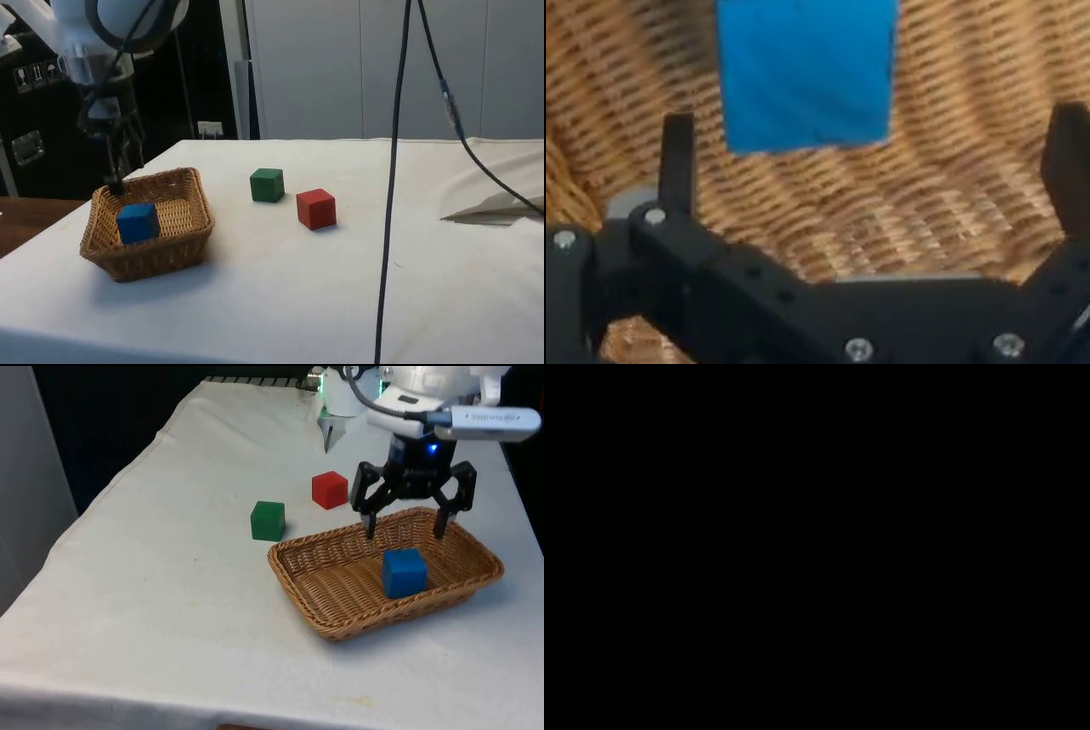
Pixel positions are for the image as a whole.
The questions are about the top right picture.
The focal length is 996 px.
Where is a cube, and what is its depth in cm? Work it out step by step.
Position in the image: (806, 38)
Opposite edges: (717, 45), (896, 31)
Span in pixels = sqrt((896 - 717)^2 + (45 - 31)^2) = 180 px
Real span: about 5.0 cm
Depth = focal length * real span / span in pixels = 996 * 5.0 / 180 = 27.7 cm
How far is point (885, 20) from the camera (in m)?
0.276
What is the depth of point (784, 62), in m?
0.281
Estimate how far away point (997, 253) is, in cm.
35.0
